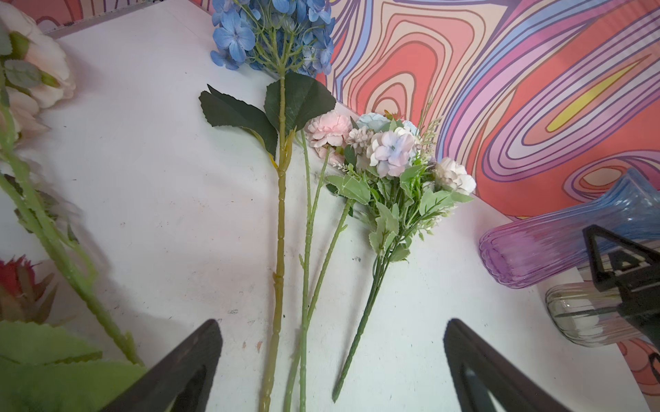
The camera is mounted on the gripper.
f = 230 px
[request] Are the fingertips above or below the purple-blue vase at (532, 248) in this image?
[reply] Below
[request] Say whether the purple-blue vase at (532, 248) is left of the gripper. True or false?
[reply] False
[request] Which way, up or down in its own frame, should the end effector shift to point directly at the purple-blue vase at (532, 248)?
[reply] Down
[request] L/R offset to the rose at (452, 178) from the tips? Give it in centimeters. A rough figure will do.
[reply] Right by 15cm
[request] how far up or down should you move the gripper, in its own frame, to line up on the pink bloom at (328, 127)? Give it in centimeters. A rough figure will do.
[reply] Up by 3cm
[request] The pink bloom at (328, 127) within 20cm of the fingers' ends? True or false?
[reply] False
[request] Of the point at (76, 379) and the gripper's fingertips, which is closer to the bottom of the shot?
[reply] The point at (76, 379)
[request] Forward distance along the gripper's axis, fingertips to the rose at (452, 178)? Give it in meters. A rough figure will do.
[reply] 0.20m
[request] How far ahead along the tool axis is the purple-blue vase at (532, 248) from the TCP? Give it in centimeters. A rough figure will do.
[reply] 24cm
